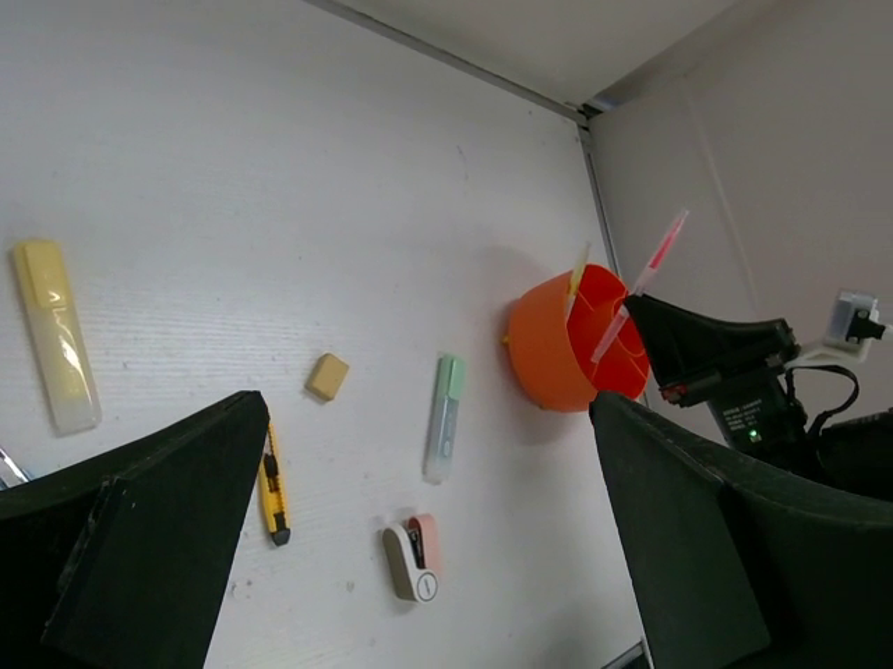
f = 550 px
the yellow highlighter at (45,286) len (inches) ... 4.6
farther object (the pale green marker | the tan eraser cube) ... pale green marker
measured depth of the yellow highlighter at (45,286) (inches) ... 12.7
